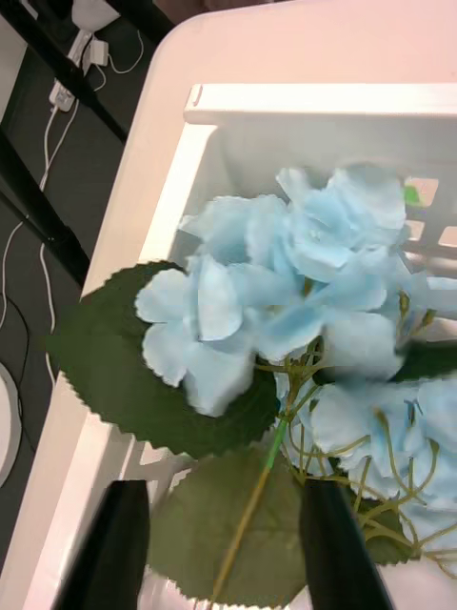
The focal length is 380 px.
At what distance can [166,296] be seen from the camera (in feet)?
0.48

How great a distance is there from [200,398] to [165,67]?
1.172ft

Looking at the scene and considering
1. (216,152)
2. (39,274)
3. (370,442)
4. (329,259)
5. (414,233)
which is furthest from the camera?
(39,274)

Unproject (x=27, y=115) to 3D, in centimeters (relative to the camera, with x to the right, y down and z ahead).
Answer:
(-89.7, -85.4, 166.4)

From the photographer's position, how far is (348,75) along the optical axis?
293mm

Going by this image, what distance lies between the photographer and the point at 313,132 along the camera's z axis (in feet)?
0.55

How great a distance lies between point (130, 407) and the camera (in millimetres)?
141

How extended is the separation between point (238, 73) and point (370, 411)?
12.09 inches

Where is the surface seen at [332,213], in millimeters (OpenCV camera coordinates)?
(41, -36, 145)

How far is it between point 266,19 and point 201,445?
0.37 m

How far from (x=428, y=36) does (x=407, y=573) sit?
361mm

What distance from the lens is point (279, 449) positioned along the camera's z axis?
19.6 centimetres

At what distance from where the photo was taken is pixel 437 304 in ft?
0.56

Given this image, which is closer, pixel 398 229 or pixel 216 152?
pixel 398 229

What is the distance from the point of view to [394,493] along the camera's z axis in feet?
0.55

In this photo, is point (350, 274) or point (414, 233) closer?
point (350, 274)

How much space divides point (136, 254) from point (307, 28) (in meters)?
0.24

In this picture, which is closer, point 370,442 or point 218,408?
point 218,408

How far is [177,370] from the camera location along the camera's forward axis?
0.14 m

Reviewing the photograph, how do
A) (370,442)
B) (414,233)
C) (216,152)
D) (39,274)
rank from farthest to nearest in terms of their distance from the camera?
(39,274) > (414,233) > (216,152) > (370,442)

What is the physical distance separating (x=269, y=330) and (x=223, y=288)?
2.3 cm

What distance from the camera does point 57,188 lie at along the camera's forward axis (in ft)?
4.92

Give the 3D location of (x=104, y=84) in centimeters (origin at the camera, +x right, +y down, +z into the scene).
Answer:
(-49.5, -89.5, 149.7)
